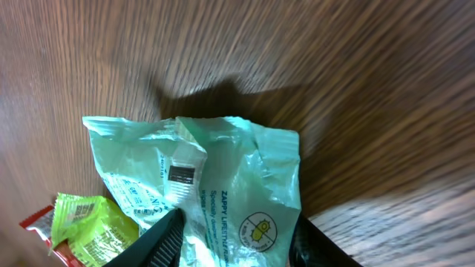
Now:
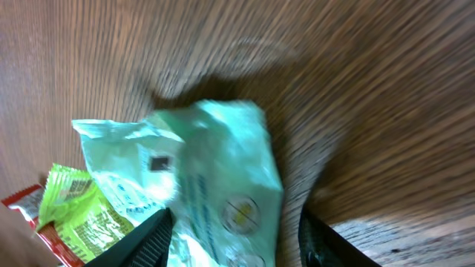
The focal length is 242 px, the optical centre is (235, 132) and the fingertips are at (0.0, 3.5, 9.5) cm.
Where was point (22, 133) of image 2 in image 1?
[33, 161]
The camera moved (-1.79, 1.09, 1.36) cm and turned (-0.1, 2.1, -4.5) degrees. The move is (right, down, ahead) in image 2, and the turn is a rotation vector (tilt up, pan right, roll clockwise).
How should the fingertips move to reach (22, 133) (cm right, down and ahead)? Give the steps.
Same point in image 1: (33, 161)
Lens distortion: small
Corrected for the turn = (33, 161) rotated by (0.1, -2.1, 4.5) degrees = (16, 145)
Shift in y = 145 - 133 = 12 px
Pixels from centre = 145 - 132 = 13 px
Depth = (focal length · move down - pixels from centre · move ahead) / shift = (242 · 1.09 - 13 · 1.36) / 12 = (263.78 - 17.68) / 12 = 246.1 / 12 = 20.5 cm
Right of the camera ≈ -18.3 cm
Down from the camera ≈ 0.1 cm
From the fingertips = (right, down, depth) - fingertips = (-18.3, 0.1, 20.5) - (0.0, 3.5, 9.5) = (-18.3, -3.4, 11.0) cm
Would the fingertips close on that exact spot? no
